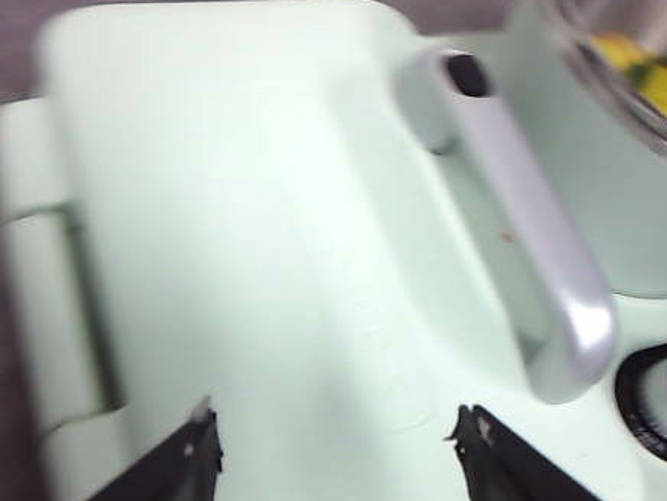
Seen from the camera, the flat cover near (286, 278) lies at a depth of 24.3 centimetres.
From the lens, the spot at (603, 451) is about 23.8 centimetres away.
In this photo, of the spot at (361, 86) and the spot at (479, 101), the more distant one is the spot at (361, 86).
